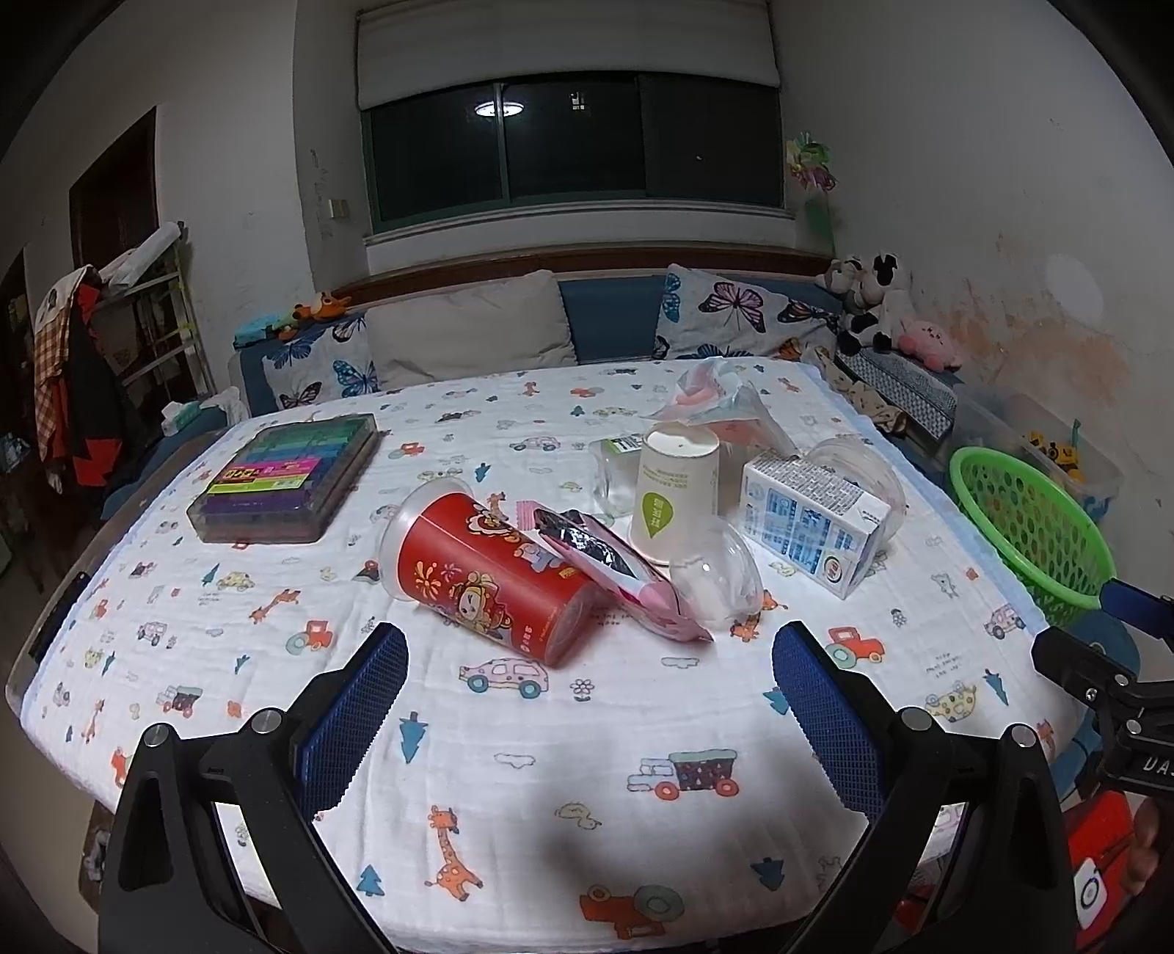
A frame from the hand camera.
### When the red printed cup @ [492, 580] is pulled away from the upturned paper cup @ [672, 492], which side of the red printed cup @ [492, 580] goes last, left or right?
right

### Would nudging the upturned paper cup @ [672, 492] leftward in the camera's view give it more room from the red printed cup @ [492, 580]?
no

